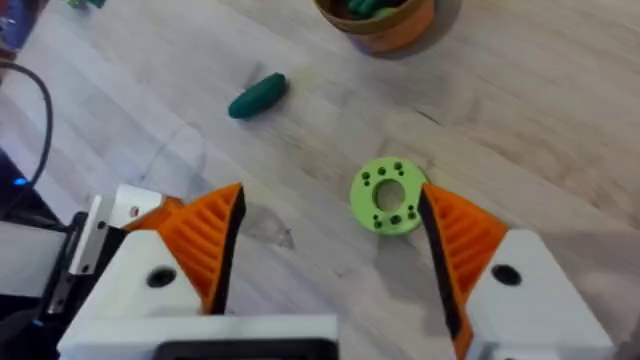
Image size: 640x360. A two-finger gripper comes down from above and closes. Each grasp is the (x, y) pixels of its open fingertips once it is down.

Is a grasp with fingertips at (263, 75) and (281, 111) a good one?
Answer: Yes

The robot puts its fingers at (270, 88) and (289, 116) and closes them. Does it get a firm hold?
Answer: No

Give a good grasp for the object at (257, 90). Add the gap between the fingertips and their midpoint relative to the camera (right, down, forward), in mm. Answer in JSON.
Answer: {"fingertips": [[248, 85], [270, 122]], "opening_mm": 69, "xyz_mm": [-89, -98, 502]}

